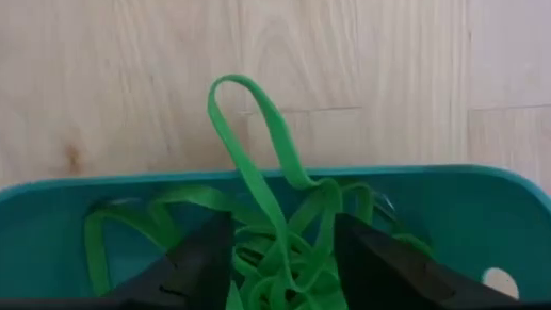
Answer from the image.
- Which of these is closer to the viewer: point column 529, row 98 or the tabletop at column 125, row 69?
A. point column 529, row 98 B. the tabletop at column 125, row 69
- B
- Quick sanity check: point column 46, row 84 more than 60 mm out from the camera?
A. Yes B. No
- A
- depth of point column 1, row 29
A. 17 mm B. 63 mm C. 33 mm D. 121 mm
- D
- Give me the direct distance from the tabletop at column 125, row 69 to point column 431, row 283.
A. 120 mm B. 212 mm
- A
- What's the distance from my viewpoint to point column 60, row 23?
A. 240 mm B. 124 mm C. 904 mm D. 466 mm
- B
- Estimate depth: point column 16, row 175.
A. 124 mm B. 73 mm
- A
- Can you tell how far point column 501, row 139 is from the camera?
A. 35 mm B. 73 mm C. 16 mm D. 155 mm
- D
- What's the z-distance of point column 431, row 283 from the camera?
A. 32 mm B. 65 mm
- B
